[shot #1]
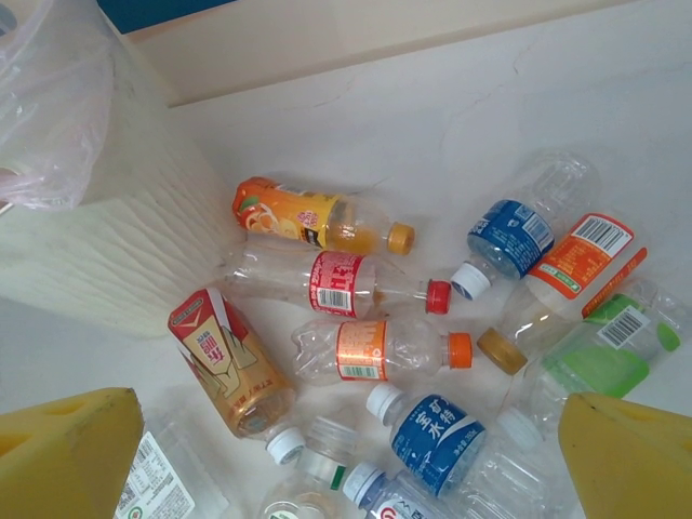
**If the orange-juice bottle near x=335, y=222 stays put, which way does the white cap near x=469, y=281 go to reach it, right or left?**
left

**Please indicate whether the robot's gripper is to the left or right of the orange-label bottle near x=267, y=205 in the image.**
right

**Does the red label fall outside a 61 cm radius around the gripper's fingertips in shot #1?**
no

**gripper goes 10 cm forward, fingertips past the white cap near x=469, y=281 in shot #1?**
no

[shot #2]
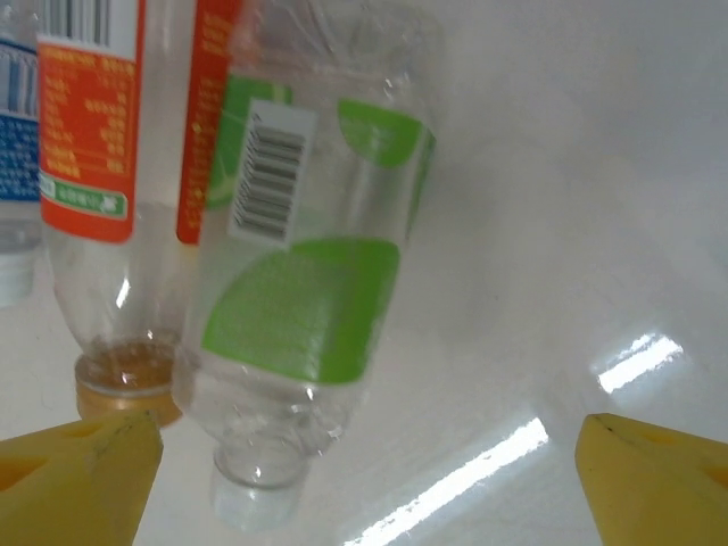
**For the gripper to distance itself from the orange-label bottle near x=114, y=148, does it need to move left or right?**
right

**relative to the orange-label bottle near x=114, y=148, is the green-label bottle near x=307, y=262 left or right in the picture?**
right

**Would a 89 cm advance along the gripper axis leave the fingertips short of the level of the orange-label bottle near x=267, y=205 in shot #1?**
no

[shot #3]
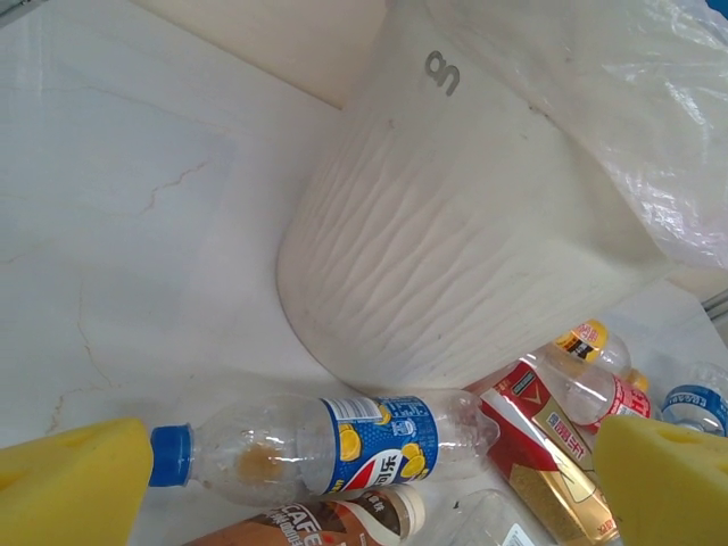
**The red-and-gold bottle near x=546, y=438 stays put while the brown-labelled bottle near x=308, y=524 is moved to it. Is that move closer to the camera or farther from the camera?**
farther

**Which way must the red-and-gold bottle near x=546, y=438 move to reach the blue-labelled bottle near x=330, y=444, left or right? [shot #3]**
left

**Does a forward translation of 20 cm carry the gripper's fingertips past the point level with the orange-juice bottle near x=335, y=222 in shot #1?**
no

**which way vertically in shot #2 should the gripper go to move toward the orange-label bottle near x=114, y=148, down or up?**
up

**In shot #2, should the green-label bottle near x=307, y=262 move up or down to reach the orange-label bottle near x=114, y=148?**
up

